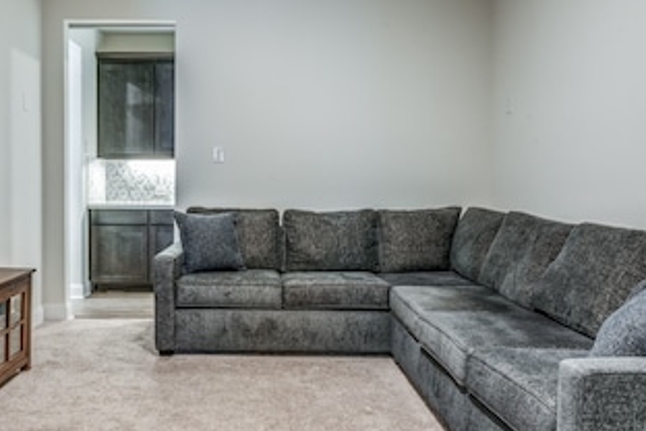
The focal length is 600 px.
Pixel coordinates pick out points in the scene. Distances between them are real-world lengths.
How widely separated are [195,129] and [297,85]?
0.89m

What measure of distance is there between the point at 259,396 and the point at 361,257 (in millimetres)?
1595

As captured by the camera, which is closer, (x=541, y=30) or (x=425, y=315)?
(x=425, y=315)

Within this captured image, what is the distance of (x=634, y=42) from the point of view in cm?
311

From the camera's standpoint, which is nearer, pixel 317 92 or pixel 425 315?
pixel 425 315

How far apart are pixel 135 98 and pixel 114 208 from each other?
1.08 meters

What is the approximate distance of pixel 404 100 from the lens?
4.89 m

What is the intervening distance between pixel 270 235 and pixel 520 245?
5.62ft

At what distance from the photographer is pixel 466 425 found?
254 cm

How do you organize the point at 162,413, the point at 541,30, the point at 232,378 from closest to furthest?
the point at 162,413 < the point at 232,378 < the point at 541,30

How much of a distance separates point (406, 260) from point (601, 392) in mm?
2778

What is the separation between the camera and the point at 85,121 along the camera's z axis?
5.47 metres

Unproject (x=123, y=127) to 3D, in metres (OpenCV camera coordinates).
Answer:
(-1.95, -0.86, 5.57)

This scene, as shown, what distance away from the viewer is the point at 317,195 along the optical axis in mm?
4837

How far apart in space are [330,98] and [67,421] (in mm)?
3079

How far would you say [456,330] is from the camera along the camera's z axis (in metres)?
2.81

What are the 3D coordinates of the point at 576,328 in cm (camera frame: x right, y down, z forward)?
(111, 49, 286)

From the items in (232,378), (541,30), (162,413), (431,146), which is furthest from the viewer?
(431,146)

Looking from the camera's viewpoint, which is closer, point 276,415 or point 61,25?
point 276,415

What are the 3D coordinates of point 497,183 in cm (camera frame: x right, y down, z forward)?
(135, -27, 490)

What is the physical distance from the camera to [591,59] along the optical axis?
3.51m

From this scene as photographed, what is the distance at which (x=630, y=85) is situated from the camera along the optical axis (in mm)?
3155

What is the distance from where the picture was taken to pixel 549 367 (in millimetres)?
2223
